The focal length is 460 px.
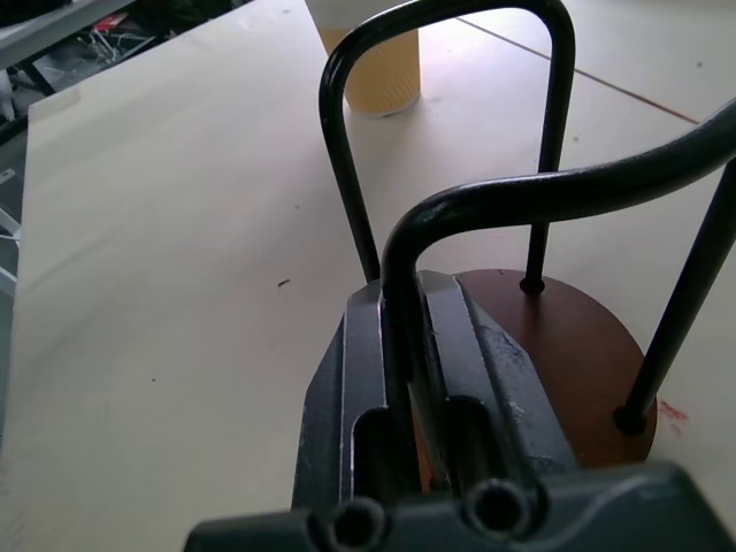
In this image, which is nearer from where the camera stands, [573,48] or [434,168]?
[573,48]

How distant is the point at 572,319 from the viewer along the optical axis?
6.70 inches

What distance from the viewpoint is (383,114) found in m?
0.308

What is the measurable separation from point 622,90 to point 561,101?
22.3 cm

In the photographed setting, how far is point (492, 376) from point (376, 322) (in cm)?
2.1

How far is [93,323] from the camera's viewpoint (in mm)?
240

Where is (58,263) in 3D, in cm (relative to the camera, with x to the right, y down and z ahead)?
(-19.2, -0.7, 28.3)

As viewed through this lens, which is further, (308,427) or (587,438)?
(587,438)

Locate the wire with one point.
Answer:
(400, 265)

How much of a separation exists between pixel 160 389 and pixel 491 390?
180 mm

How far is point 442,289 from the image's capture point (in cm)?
8.2

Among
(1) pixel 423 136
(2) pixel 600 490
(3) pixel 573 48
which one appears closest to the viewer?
(2) pixel 600 490

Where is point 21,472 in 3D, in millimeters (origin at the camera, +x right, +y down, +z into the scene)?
(-145, 84, 191)

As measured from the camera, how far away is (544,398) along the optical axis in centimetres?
6.2

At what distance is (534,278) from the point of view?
0.576ft

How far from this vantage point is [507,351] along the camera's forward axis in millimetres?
68

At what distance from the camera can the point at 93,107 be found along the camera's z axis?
440 mm

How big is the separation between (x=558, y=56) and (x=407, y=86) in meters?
0.209
